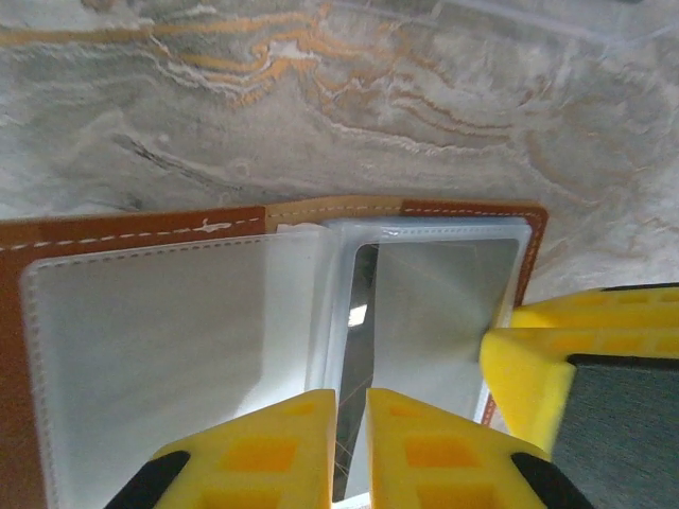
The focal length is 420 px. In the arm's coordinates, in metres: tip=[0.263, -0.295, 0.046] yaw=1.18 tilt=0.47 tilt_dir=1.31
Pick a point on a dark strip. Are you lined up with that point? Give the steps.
Dark strip: at (366, 350)
Going straight down, the gripper lands at: (324, 373)
Offset right in the image ≈ 0.013 m
Offset up in the image ≈ 0.002 m
Image right, in the arm's axes = (cos(yaw), sin(yaw)) = (cos(1.18), sin(1.18)) = (0.381, 0.925)
Image up, in the arm's axes = (-sin(yaw), cos(yaw)) = (-0.925, 0.381)
Move = offset right × image right + offset up × image up = 0.013 × (0.381, 0.925) + 0.002 × (-0.925, 0.381) = (0.003, 0.013) m
Target = tip + move = (0.263, -0.295) + (0.003, 0.013) = (0.266, -0.282) m
Distance to move = √(0.003² + 0.013²) = 0.013 m
Lined up (within 0.02 m)? 0.013 < 0.02, so yes
